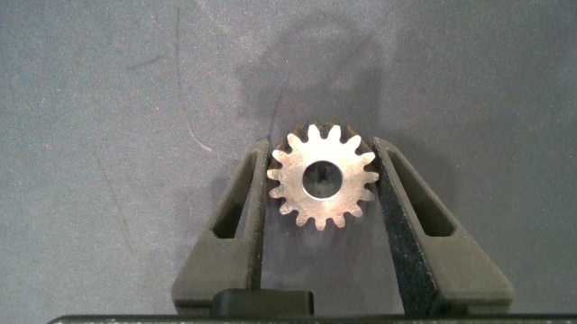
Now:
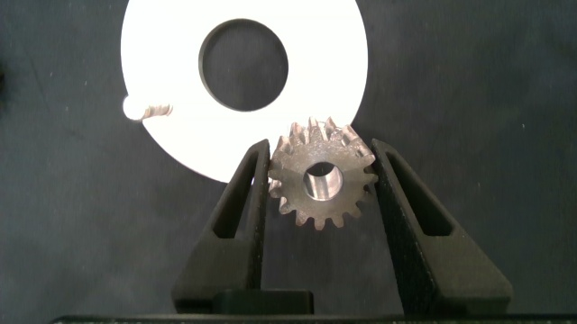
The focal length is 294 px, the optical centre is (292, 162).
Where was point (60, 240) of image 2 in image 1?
out of view
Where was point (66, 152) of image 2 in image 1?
out of view
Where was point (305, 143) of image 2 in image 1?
moved
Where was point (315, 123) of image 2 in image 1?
moved
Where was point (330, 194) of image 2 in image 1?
moved
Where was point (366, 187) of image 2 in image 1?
on the gripper
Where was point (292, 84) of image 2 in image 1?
out of view
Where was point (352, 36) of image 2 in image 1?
out of view
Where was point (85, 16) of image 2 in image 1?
out of view
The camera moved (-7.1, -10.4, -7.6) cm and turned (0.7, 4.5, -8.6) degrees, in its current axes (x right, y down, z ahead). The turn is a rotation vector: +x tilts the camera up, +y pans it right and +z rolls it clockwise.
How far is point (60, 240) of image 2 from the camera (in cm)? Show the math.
Match in image 1: out of view, so can't triangulate
Estimated depth ≈ 20.8 cm
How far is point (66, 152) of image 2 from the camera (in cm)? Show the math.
Match in image 1: out of view, so can't triangulate
Estimated depth ≈ 18.9 cm
